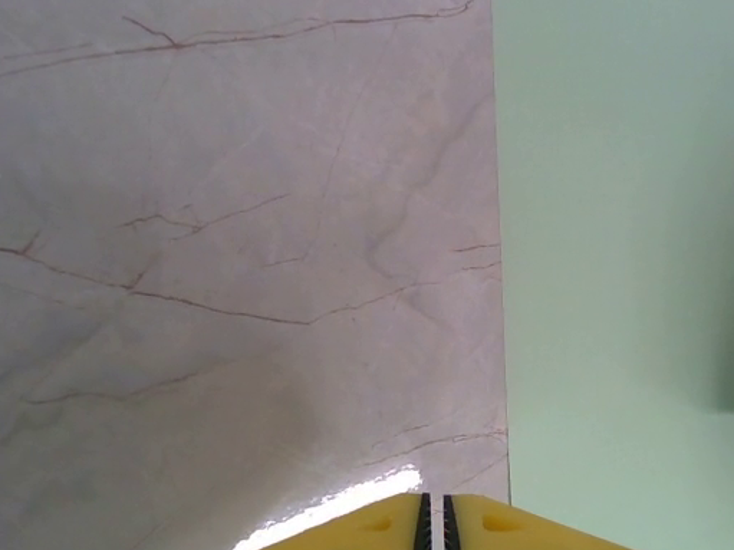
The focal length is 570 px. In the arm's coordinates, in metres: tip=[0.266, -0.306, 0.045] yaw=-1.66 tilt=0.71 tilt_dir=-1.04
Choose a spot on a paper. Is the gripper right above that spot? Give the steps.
Paper: at (639, 264)
Where the gripper would land: (361, 475)
Offset right in the image ~ 0.086 m
Offset up in the image ~ 0.043 m
Image right, in the arm's axes = (cos(yaw), sin(yaw)) = (cos(-1.66), sin(-1.66)) = (-0.089, -0.996)
Image up, in the arm's axes = (-sin(yaw), cos(yaw)) = (0.996, -0.089)
Move = offset right * image right + offset up * image up = 0.086 * (-0.089, -0.996) + 0.043 * (0.996, -0.089) = (0.035, -0.089) m
Goal = tip + move = (0.266, -0.306) + (0.035, -0.089) = (0.301, -0.395) m
Length of the move = sqrt(0.035**2 + (-0.089)**2) = 0.096 m
Lined up (within 0.02 m)? 0.096 >= 0.02, so no
